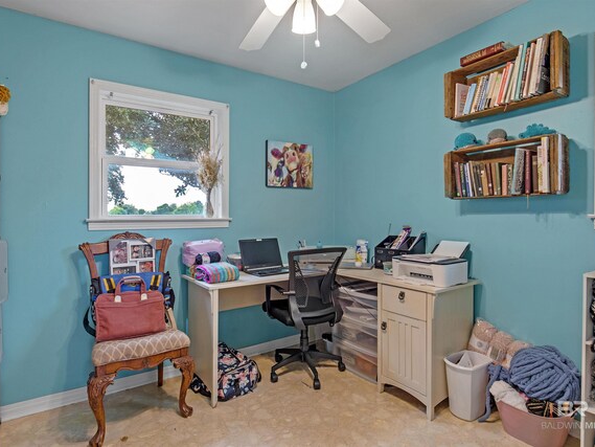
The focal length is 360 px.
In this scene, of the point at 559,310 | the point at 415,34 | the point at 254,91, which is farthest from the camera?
the point at 254,91

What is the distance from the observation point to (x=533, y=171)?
2042 mm

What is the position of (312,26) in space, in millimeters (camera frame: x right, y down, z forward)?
(72, -974, 1768)

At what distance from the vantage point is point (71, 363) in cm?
235

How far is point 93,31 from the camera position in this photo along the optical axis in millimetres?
2393

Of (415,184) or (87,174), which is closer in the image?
(87,174)

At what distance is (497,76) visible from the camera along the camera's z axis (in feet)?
7.23

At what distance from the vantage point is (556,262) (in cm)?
208

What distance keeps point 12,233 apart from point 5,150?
0.50 meters

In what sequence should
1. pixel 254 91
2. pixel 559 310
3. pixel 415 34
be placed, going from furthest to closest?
pixel 254 91 → pixel 415 34 → pixel 559 310

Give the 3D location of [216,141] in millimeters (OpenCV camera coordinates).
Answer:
(-677, -685, 2985)

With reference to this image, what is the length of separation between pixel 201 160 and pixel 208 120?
0.39 meters

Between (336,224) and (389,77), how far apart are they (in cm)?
145

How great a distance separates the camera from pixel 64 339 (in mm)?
2321

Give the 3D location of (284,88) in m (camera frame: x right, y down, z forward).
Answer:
(-0.12, -1.26, 3.32)

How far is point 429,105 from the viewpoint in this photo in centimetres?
274

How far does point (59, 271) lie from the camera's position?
2.30m

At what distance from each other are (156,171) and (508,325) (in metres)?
2.71

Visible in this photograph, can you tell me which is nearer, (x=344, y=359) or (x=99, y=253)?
(x=99, y=253)

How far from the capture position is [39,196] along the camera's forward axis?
88.0 inches

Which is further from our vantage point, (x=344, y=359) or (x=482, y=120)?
(x=344, y=359)

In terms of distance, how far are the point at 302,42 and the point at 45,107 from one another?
177 cm

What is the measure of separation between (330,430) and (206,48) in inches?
107
